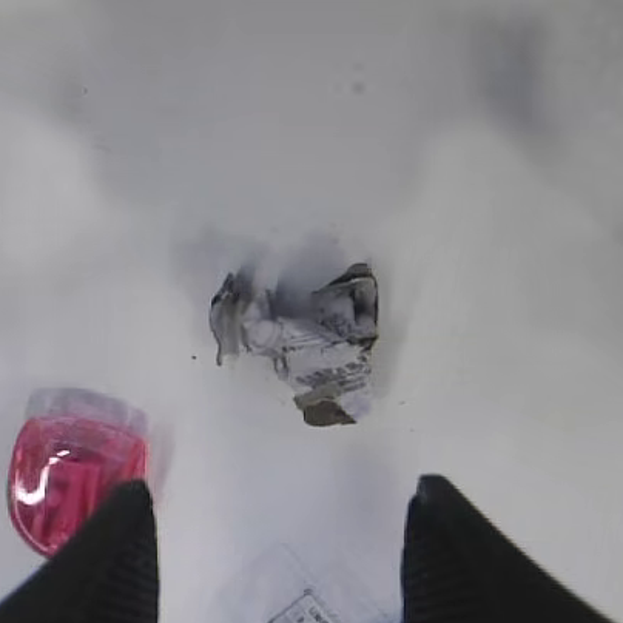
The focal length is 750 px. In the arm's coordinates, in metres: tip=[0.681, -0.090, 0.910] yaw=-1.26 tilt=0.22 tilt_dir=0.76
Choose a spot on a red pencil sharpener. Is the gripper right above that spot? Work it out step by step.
Red pencil sharpener: at (82, 446)
Going straight down, the gripper lands at: (299, 359)
Offset right in the image ≈ -0.063 m
Offset up in the image ≈ -0.028 m
Image right, in the arm's axes = (cos(yaw), sin(yaw)) = (cos(-1.26), sin(-1.26)) = (0.306, -0.952)
Image up, in the arm's axes = (-sin(yaw), cos(yaw)) = (0.952, 0.306)
Move = offset right × image right + offset up × image up = -0.063 × (0.306, -0.952) + (-0.028) × (0.952, 0.306) = (-0.046, 0.051) m
Target = tip + move = (0.681, -0.090) + (-0.046, 0.051) = (0.635, -0.039) m
Length of the move = √((-0.046)² + 0.051²) = 0.069 m
Lined up (within 0.02 m)? 0.069 ≥ 0.02, so no
